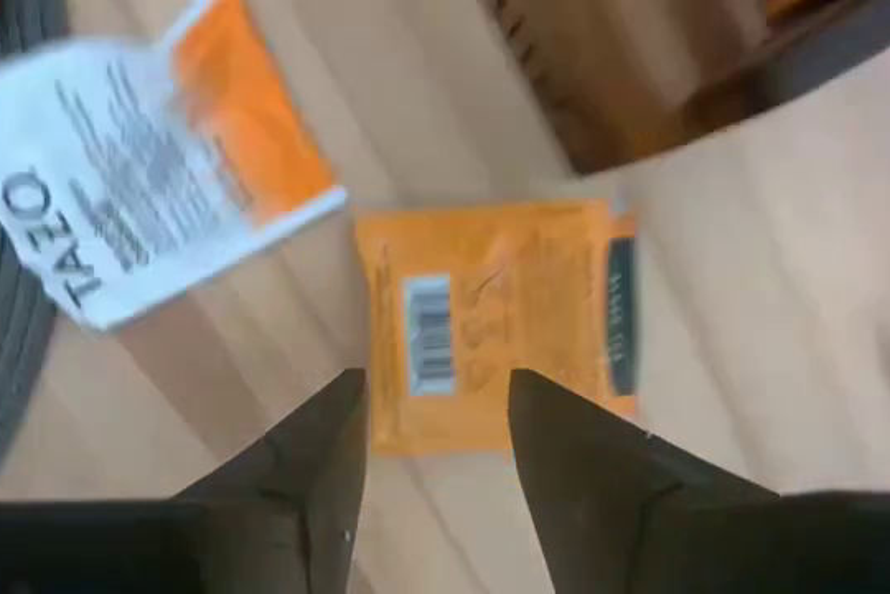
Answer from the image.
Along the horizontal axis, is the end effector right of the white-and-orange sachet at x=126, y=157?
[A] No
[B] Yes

[B]

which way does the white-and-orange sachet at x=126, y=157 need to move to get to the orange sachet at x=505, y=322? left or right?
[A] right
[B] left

[A]

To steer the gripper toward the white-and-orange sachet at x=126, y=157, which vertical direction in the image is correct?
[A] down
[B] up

[B]

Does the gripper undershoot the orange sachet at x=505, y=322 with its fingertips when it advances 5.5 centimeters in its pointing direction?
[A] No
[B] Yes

[A]

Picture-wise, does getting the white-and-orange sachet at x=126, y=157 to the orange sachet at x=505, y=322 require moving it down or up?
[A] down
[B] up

[A]

